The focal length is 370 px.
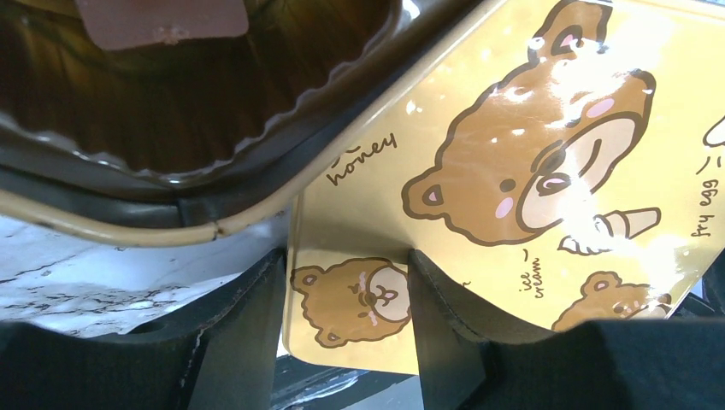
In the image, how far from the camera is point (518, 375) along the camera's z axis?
50 millimetres

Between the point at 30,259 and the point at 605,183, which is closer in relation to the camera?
the point at 30,259

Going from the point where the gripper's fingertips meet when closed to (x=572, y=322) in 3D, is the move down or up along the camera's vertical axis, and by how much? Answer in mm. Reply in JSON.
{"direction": "down", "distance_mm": 36}

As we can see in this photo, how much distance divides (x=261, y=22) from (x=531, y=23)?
71mm

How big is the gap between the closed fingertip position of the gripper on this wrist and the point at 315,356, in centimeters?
6.3

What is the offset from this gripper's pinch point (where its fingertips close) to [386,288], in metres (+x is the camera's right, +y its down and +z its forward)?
(0.016, 0.014, 0.006)

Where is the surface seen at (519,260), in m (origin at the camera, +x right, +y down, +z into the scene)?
(0.064, 0.021, 0.154)

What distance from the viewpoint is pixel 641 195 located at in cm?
14.0

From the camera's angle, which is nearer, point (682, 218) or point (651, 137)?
point (651, 137)

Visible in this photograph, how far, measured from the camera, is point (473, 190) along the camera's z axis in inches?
5.16

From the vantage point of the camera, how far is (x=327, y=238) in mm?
136

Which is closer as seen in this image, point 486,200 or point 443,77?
point 443,77

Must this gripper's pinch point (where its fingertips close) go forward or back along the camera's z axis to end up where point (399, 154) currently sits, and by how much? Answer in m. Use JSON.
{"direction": "back", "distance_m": 0.030}

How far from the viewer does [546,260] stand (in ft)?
0.511

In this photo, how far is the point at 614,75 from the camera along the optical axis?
0.366 ft

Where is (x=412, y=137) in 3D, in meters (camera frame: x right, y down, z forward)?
(0.015, -0.022, 0.116)

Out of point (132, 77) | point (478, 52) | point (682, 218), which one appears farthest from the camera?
point (682, 218)

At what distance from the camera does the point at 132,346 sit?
45 millimetres

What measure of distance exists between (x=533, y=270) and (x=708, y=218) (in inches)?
2.78

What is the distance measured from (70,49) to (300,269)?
9.6 cm

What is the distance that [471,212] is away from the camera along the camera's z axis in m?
0.137

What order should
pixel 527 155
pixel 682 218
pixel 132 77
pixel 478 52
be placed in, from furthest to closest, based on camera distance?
pixel 682 218
pixel 527 155
pixel 478 52
pixel 132 77

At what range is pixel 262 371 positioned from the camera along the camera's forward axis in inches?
4.07

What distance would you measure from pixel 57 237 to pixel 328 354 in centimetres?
12.1

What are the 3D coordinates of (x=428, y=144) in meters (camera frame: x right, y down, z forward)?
(0.020, -0.021, 0.118)

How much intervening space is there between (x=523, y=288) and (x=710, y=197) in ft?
0.255

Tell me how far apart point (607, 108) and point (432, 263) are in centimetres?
7.6
